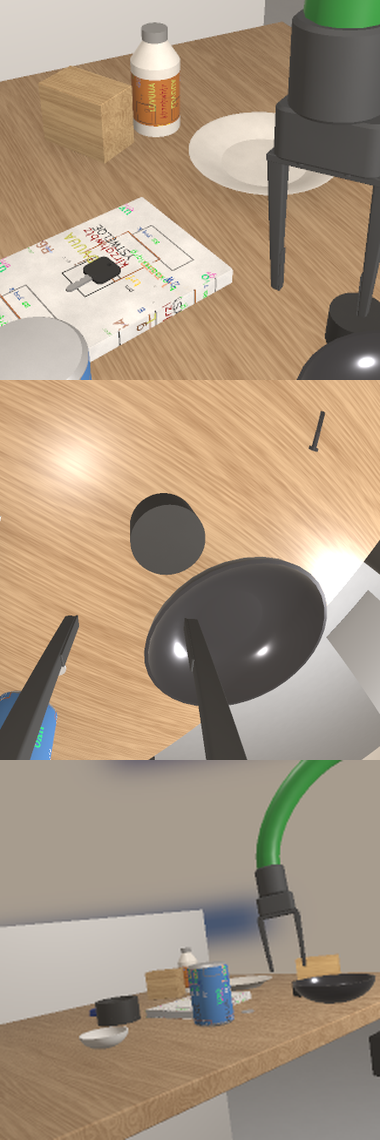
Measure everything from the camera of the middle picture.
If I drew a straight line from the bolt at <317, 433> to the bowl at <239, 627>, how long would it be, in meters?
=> 0.180 meters
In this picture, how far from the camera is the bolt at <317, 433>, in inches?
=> 7.6 inches
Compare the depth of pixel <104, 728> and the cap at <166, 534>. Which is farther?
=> Pixel <104, 728>
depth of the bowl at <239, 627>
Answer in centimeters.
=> 26.6 centimeters
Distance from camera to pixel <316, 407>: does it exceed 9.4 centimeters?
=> Yes
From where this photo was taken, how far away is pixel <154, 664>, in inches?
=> 9.2 inches
